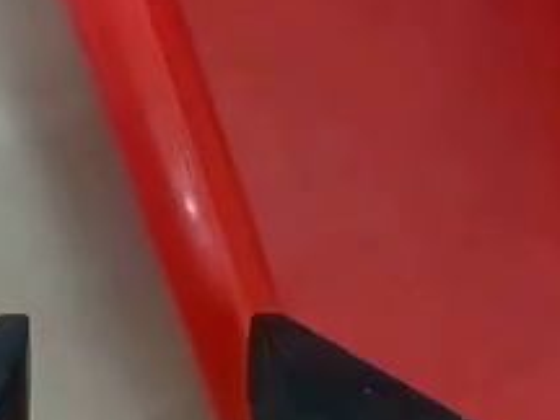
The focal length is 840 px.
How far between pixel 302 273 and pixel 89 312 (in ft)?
0.117

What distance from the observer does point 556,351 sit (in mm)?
167

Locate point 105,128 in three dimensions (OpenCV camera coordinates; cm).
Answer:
(-2.7, -1.3, 12.8)

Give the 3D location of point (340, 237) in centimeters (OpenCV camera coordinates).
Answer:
(0.9, 0.4, 14.5)

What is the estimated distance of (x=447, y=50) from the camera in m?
0.153

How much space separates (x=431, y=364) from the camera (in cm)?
15.5

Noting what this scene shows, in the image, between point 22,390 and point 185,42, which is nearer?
point 22,390

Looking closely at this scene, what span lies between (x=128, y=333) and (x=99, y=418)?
14mm

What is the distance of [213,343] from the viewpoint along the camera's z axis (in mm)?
118

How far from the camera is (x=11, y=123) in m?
0.121

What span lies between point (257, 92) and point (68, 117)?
0.100 feet

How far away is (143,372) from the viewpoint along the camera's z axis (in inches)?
5.25

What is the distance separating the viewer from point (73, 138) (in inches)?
4.97

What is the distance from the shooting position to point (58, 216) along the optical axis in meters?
0.125

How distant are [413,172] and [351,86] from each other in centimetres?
1.9

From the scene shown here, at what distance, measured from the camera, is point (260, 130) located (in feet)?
0.448

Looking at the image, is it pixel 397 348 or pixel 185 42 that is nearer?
pixel 185 42

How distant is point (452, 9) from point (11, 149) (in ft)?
0.258

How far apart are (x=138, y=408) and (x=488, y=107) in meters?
0.079

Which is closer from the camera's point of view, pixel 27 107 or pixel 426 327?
pixel 27 107

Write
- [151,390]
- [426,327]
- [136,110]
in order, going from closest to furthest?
[136,110] → [151,390] → [426,327]

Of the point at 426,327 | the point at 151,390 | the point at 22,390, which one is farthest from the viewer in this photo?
the point at 426,327

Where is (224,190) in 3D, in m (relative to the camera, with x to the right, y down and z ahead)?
(-0.009, -0.003, 0.127)
